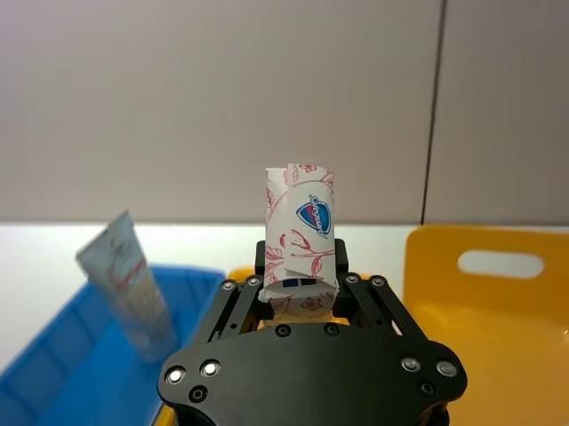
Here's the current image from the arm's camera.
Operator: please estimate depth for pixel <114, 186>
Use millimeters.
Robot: The camera is 611 mm from pixel <114, 186>.
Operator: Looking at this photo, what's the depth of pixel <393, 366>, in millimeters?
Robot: I'd estimate 107 mm.
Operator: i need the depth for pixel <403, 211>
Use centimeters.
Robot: Around 54.9 cm.
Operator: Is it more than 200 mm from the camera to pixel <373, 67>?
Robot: Yes.
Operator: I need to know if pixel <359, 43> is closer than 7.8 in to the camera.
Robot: No.
